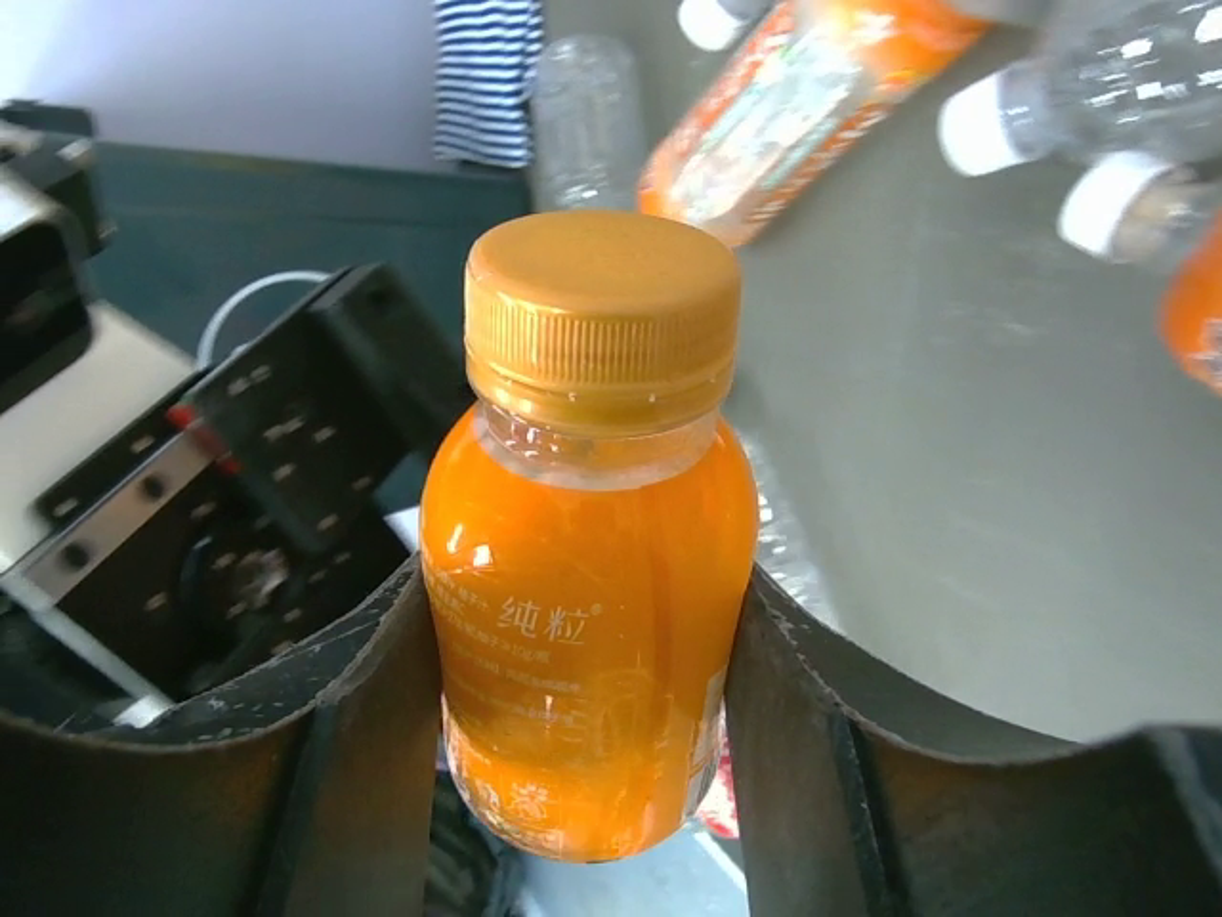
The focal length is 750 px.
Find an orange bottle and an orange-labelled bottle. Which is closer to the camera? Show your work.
Orange bottle: at (587, 507), depth ≈ 10.3 cm
Orange-labelled bottle: at (1138, 209), depth ≈ 21.6 cm
Depths: 10.3 < 21.6
Answer: orange bottle
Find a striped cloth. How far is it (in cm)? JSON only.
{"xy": [489, 39], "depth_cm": 58.7}
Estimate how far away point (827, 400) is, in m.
0.38
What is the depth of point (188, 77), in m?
0.63
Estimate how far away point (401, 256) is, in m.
0.54
